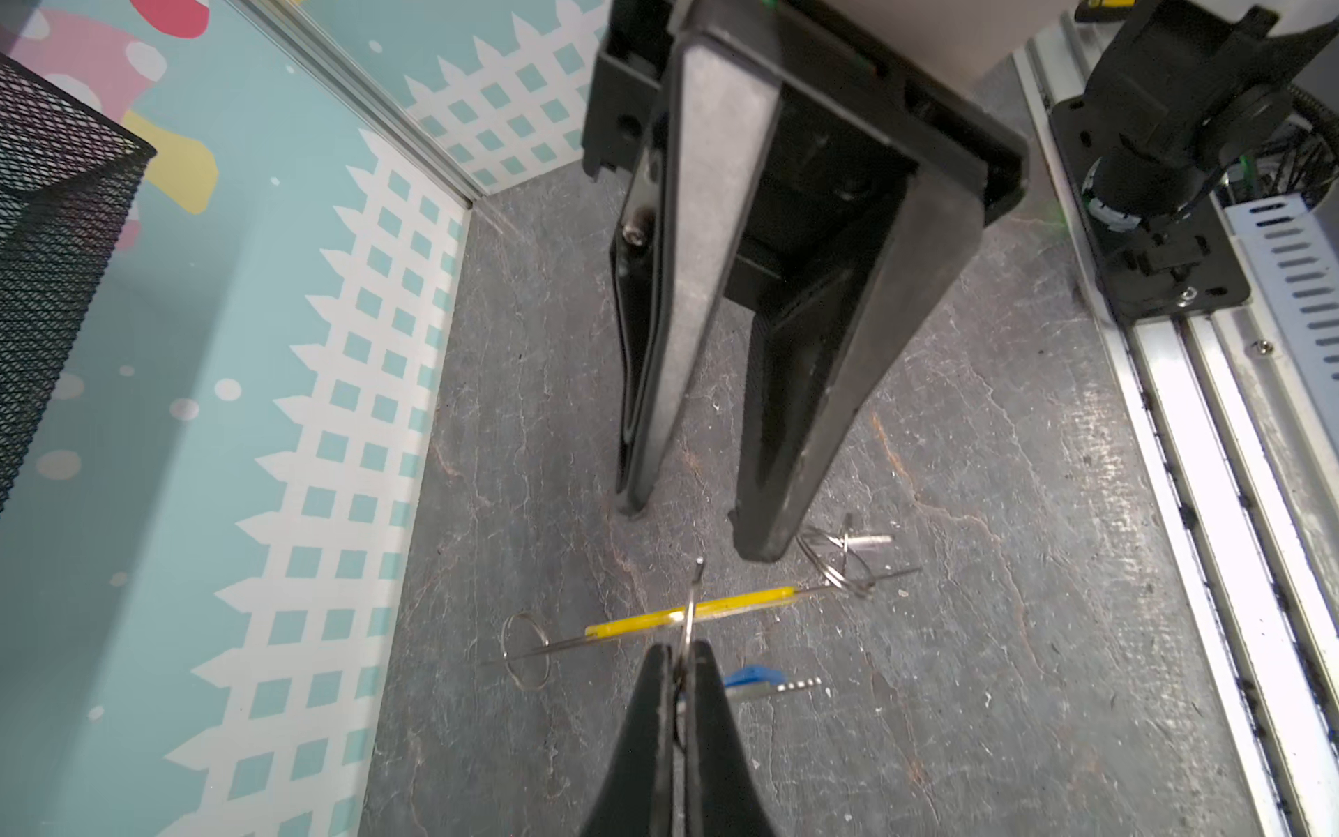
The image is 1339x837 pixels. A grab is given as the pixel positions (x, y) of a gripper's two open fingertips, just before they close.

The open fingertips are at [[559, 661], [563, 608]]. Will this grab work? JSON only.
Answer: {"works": false, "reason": "off_balance"}

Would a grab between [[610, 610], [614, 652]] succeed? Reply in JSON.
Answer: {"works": true}

